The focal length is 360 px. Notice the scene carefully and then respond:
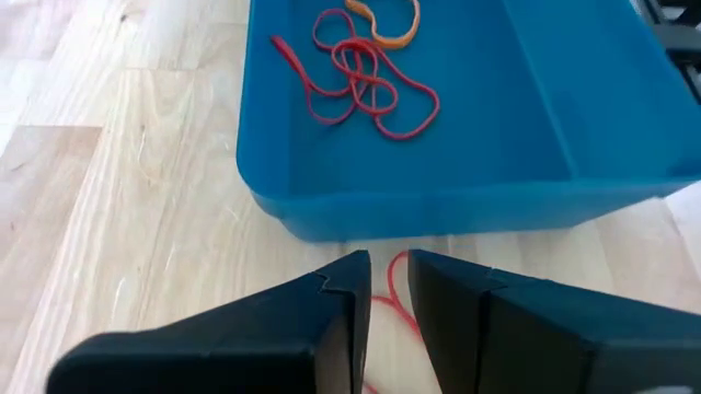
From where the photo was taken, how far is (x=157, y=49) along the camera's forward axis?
23.3 centimetres

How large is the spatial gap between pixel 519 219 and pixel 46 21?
0.322 meters

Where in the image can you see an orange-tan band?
(393, 43)

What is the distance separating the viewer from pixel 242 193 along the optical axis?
192mm

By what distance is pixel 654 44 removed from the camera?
16.7cm

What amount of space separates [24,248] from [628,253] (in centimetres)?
30.9

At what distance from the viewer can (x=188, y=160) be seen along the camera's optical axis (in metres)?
0.199

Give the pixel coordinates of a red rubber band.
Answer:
(391, 294)

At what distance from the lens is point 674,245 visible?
191 mm

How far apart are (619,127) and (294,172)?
173 mm

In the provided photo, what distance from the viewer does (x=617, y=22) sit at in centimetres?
18.2

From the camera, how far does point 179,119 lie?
0.210 m

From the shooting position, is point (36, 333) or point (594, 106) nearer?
point (36, 333)

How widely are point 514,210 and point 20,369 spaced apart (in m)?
0.222

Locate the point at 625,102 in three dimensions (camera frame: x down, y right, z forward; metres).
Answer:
(-0.050, 0.139, 0.179)

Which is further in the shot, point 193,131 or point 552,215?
point 193,131

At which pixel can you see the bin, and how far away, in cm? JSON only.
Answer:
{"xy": [460, 197], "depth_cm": 13.1}

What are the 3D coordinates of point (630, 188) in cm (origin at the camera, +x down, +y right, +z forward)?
(-0.5, 10.7, 13.6)

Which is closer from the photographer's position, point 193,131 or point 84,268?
point 84,268

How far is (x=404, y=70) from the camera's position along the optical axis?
9.25 inches
